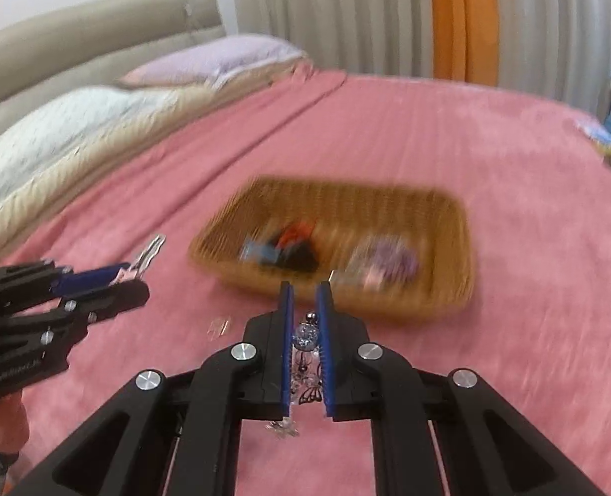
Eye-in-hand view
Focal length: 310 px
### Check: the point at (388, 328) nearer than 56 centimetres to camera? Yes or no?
Yes.

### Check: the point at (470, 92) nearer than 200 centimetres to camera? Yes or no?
Yes.

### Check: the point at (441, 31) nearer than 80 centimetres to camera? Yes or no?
No.

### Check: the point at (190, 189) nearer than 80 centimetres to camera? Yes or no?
Yes.

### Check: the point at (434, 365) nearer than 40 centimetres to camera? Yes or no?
Yes.

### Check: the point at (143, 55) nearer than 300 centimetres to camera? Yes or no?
Yes.

